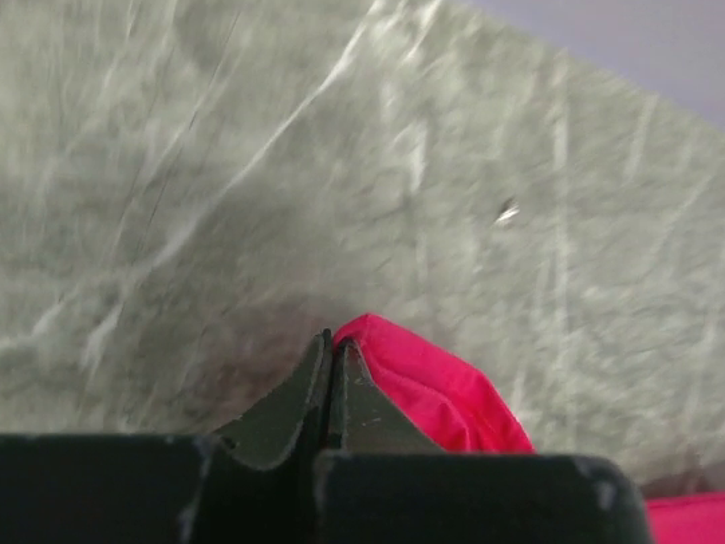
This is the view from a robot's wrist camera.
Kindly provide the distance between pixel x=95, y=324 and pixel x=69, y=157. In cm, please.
Around 5.2 centimetres.
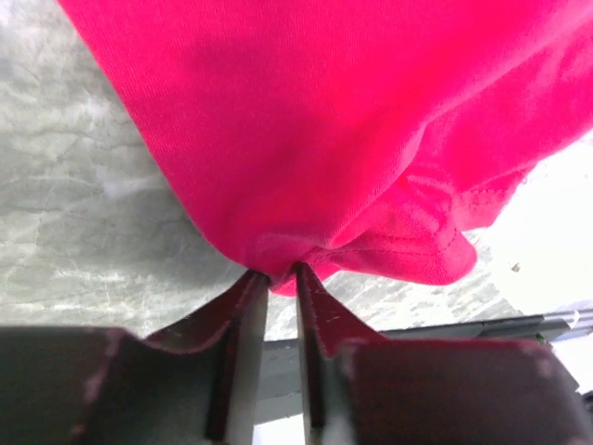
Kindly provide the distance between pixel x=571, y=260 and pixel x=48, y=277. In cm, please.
Around 34.8 centimetres.
